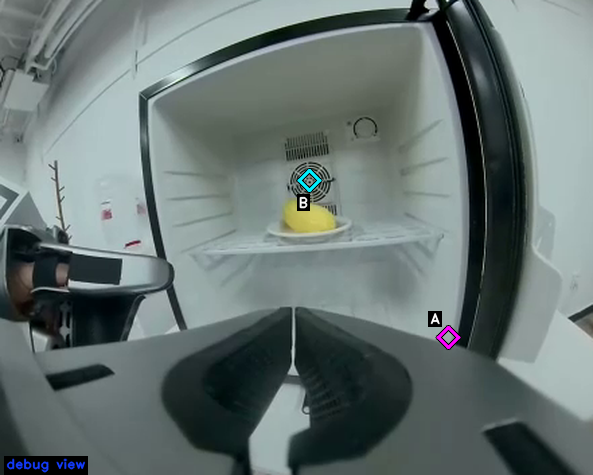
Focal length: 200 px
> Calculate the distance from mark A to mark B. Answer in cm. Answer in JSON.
{"answer_cm": 34.6}
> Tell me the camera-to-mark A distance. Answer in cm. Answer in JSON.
{"answer_cm": 21.1}
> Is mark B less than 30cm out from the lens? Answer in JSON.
{"answer": false}
